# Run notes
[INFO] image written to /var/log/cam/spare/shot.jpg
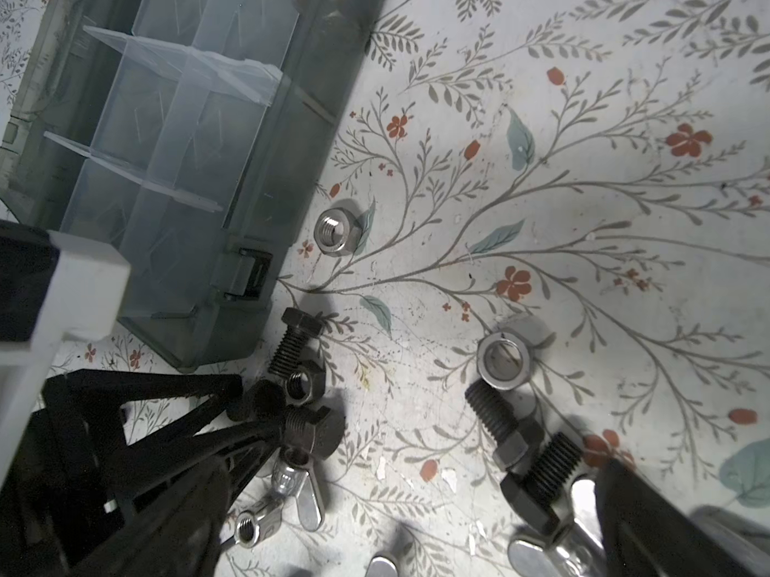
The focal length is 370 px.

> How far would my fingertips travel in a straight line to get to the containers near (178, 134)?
21.0 cm
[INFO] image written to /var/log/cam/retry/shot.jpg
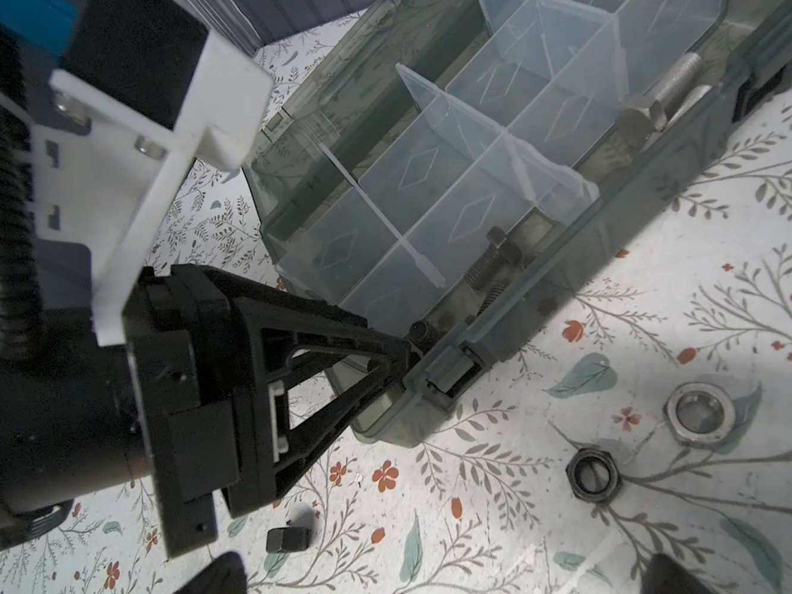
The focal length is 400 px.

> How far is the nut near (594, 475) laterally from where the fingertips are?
Right by 7.0 cm
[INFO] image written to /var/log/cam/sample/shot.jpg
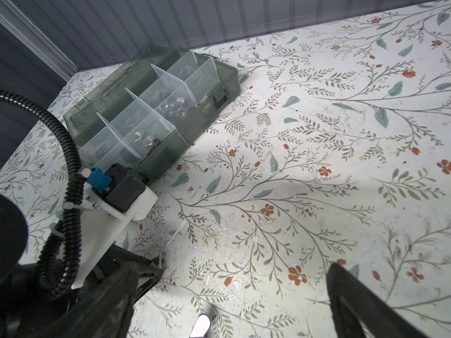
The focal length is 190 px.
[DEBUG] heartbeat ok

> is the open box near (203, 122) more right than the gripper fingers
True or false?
False
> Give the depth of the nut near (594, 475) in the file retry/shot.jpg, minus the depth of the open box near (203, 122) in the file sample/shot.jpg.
-15.4 cm
